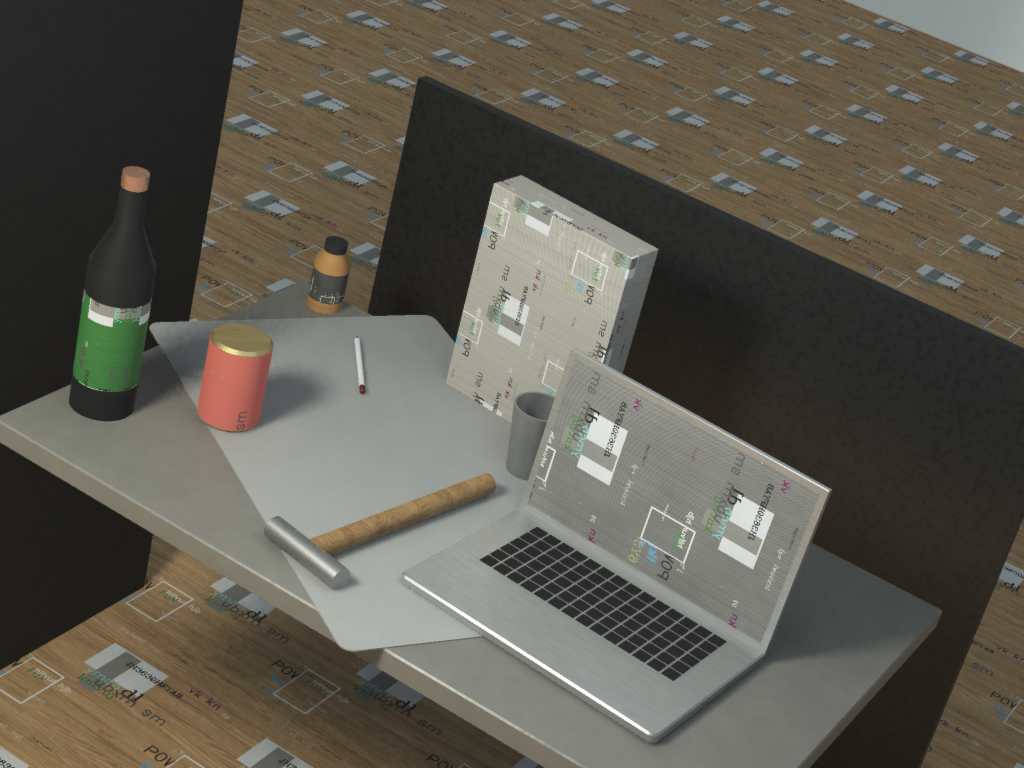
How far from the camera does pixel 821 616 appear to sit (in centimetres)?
236.9

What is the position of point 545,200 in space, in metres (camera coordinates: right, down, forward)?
(0.040, -0.221, 2.492)

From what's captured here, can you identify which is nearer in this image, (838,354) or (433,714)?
(838,354)

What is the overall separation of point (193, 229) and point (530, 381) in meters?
0.597

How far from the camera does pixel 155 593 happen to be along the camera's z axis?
3171 mm

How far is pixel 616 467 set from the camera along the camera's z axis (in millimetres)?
2315

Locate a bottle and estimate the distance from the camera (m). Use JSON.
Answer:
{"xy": [115, 310], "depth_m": 2.313}

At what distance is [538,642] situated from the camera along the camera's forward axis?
2.177 m

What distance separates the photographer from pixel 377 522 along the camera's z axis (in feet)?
7.491

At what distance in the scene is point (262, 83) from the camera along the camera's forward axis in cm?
502.8

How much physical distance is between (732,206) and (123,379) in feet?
9.401

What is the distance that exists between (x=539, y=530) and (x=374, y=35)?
3334 millimetres

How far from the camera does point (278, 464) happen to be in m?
2.385

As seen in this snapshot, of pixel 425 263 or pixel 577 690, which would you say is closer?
pixel 577 690

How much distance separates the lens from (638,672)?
2.171m

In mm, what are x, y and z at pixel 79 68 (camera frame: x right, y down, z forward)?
(-522, -381, 2495)

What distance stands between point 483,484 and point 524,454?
78mm
